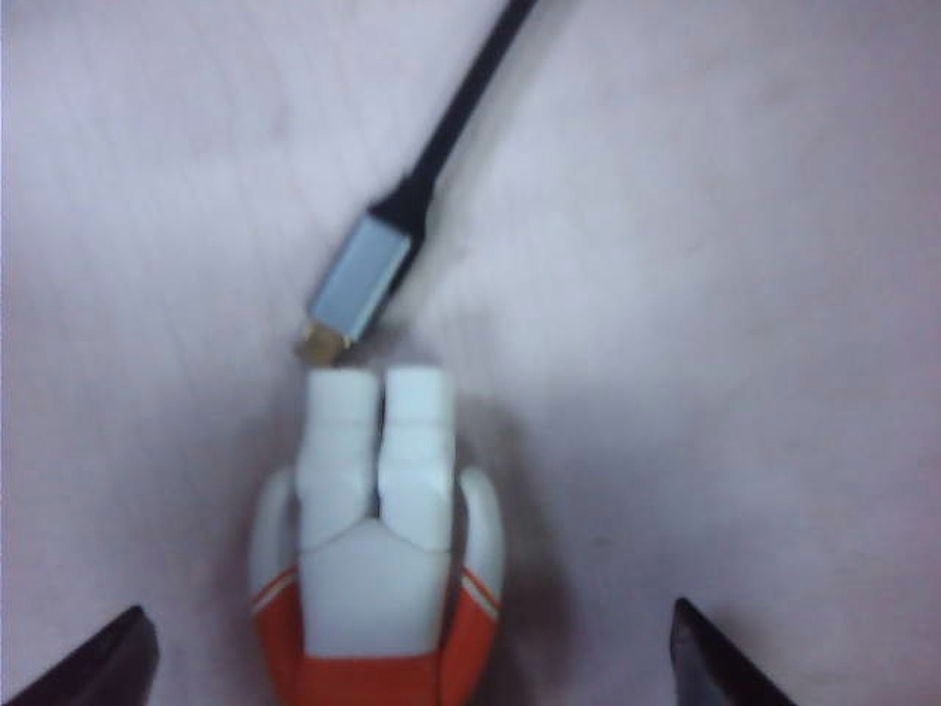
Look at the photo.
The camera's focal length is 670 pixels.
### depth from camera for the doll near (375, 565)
3.9 in

